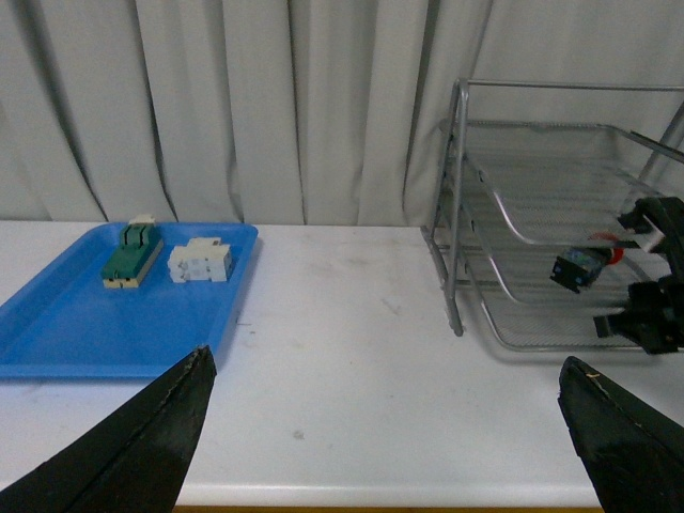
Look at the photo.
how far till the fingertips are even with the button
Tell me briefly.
255mm.
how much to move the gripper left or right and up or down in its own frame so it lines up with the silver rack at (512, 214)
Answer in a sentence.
It's 142mm to the right and 81mm down in the gripper's frame.
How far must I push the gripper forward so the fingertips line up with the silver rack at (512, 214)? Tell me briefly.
Still 269mm.
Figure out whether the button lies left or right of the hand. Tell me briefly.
Right, I think.
